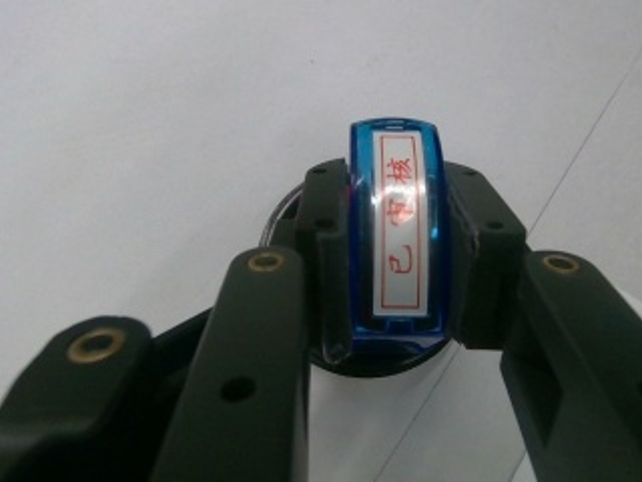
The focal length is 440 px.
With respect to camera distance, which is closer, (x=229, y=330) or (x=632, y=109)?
(x=229, y=330)

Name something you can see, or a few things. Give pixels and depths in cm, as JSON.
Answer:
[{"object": "blue stamp", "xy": [396, 235], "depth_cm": 9.7}]

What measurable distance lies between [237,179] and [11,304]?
82 millimetres

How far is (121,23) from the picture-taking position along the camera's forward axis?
0.180m

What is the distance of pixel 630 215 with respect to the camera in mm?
150

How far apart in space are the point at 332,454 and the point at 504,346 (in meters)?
0.070

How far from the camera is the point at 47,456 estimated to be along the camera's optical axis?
0.147 ft

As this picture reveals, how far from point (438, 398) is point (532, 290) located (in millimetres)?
74

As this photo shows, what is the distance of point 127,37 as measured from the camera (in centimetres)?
17.8

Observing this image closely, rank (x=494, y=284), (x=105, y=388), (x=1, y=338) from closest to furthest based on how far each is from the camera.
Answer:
(x=105, y=388), (x=494, y=284), (x=1, y=338)

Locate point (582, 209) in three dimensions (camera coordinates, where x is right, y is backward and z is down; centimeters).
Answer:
(9.6, -15.1, -1.1)

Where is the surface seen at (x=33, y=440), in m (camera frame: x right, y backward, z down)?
(-0.028, -0.044, 0.019)

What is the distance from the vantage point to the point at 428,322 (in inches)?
3.86

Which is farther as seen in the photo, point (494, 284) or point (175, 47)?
point (175, 47)

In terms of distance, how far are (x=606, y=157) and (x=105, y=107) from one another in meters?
0.191

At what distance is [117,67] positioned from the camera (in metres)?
0.174

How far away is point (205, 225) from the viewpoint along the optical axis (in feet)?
0.503

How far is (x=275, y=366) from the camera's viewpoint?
0.058 m
